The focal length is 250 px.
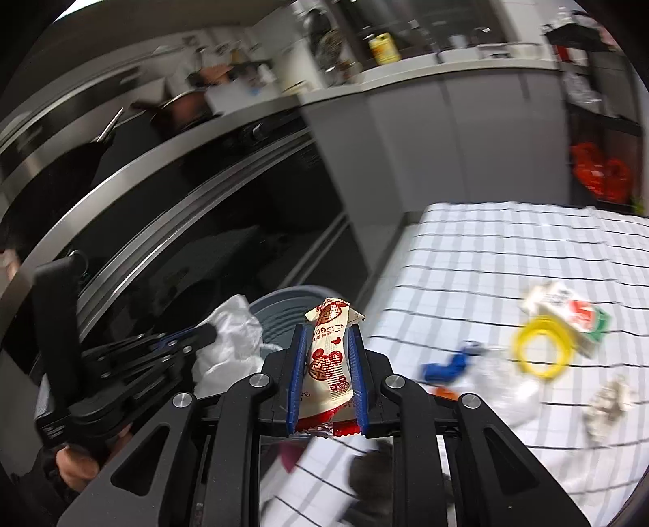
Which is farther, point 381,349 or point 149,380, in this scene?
point 381,349

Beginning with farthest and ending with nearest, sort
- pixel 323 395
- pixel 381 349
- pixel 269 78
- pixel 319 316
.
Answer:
1. pixel 269 78
2. pixel 381 349
3. pixel 319 316
4. pixel 323 395

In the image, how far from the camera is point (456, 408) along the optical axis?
66 millimetres

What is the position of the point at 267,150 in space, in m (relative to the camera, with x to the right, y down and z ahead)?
(-0.139, -0.304, 0.532)

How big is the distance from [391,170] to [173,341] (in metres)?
1.170

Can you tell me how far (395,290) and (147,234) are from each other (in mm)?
416

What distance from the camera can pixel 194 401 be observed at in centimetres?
6.5

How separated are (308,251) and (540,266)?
550 mm

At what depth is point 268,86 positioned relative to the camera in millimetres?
1099

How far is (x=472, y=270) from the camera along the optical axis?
327 mm

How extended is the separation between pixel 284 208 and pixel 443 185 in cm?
82.3

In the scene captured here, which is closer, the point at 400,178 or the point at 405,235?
the point at 400,178

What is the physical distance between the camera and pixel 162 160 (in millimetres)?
327

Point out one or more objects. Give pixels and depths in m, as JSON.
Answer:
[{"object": "snack wrapper", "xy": [329, 357], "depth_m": 0.113}]

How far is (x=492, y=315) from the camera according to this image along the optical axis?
0.849 feet

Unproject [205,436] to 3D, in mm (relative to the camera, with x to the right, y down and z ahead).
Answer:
(-40, 54, 64)

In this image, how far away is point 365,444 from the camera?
0.688 feet

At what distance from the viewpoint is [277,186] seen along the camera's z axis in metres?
0.570
